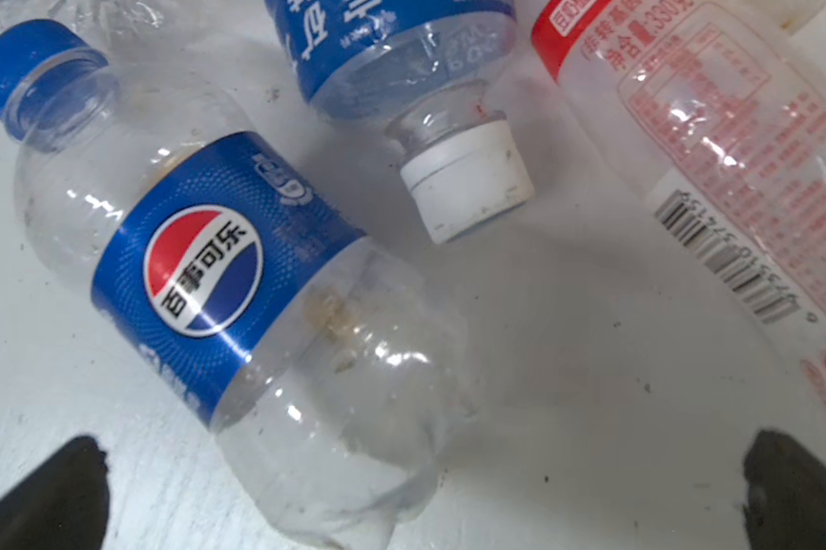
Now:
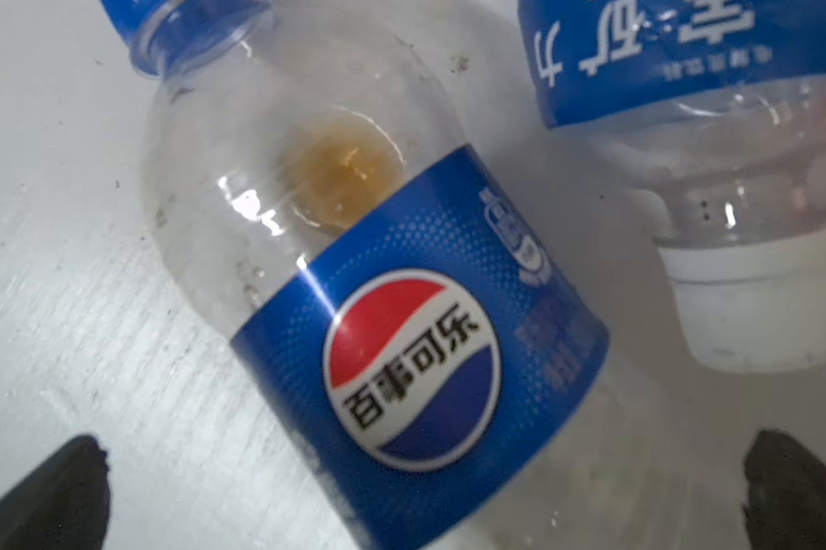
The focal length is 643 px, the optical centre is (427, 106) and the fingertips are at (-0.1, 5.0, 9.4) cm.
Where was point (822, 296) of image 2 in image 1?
[488, 167]
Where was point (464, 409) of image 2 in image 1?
[240, 284]
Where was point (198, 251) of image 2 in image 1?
[54, 232]
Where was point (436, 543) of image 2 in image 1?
[233, 379]
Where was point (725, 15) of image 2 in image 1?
out of view
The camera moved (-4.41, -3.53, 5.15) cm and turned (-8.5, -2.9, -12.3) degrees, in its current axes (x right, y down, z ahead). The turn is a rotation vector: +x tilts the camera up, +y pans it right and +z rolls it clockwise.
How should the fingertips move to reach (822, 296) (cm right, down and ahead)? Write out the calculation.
Same point in image 1: (488, 167)
Lens distortion: small
Corrected for the turn = (488, 167) rotated by (8.5, 2.9, 12.3) degrees = (516, 87)
Disparity in x = 516 - 822 = -306 px
Pixels from centre = 516 - 427 = 89 px
Depth = (focal length × move right - pixels from centre × move ahead) / disparity = (643 × (-4.41) - 89 × 5.15) / (-306) = (-2835.63 - 458.35) / (-306) = -3293.98 / (-306) = 10.8 cm
Right of the camera ≈ 6.6 cm
Down from the camera ≈ 3.0 cm
Offset = (right, down, depth) - fingertips = (6.6, 3.0, 10.8) - (-0.1, 5.0, 9.4) = (6.7, -2.0, 1.4) cm
Between the fingers? no
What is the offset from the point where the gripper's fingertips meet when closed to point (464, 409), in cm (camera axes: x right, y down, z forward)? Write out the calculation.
Same point in image 1: (240, 284)
Lens distortion: small
Corrected for the turn = (240, 284) rotated by (8.5, 2.9, 12.3) degrees = (257, 145)
Disparity in y = 145 - 409 = -264 px
Pixels from centre = 145 - 106 = 39 px
Depth = (focal length × move down - pixels from centre × move ahead) / disparity = (643 × (-3.53) - 39 × 5.15) / (-264) = (-2269.79 - 200.85) / (-264) = -2470.64 / (-264) = 9.4 cm
Right of the camera ≈ 0.5 cm
Down from the camera ≈ 4.1 cm
Offset = (right, down, depth) - fingertips = (0.5, 4.1, 9.4) - (-0.1, 5.0, 9.4) = (0.6, -0.9, 0.0) cm
Between the fingers? yes
